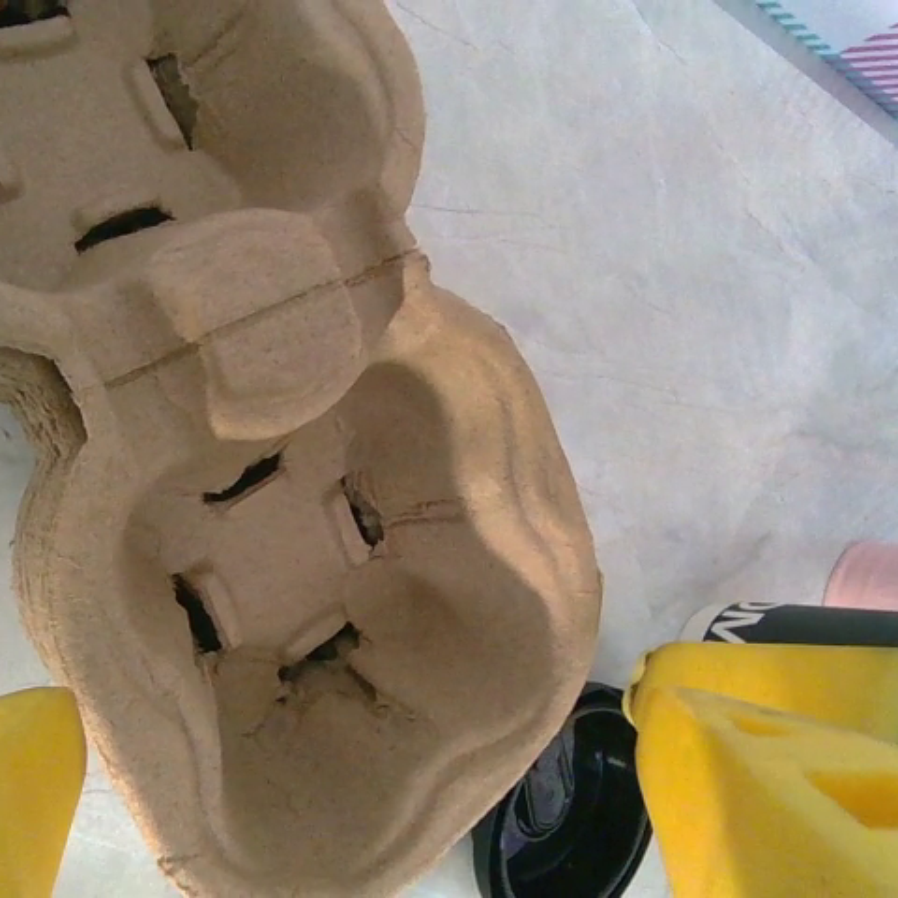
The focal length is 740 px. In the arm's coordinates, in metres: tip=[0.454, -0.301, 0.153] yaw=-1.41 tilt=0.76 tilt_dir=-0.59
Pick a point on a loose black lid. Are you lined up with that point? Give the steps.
Loose black lid: at (564, 824)
Spot straight below the gripper: (217, 664)
Gap right in the image ≈ 0.163 m
Gap up in the image ≈ -0.089 m
Image right, in the arm's axes = (cos(yaw), sin(yaw)) = (cos(-1.41), sin(-1.41)) = (0.160, -0.987)
Image up, in the arm's axes = (-sin(yaw), cos(yaw)) = (0.987, 0.160)
Move = gap right × image right + gap up × image up = 0.163 × (0.160, -0.987) + (-0.089) × (0.987, 0.160) = (-0.062, -0.175) m
New position = tip + move = (0.454, -0.301) + (-0.062, -0.175) = (0.392, -0.476) m
Distance to move = √((-0.062)² + (-0.175)²) = 0.186 m
Lined up (within 0.02 m)? 0.186 ≥ 0.02, so no
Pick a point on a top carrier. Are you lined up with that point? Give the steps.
Top carrier: at (311, 618)
Spot straight below the gripper: (217, 664)
Gap right in the image ≈ 0.035 m
Gap up in the image ≈ 0.002 m
Image right, in the arm's axes = (cos(yaw), sin(yaw)) = (cos(-1.41), sin(-1.41)) = (0.160, -0.987)
Image up, in the arm's axes = (-sin(yaw), cos(yaw)) = (0.987, 0.160)
Move = gap right × image right + gap up × image up = 0.035 × (0.160, -0.987) + 0.002 × (0.987, 0.160) = (0.008, -0.034) m
New position = tip + move = (0.454, -0.301) + (0.008, -0.034) = (0.462, -0.335) m
Distance to move = √(0.008² + (-0.034)²) = 0.035 m
Lined up (within 0.02 m)? 0.035 ≥ 0.02, so no
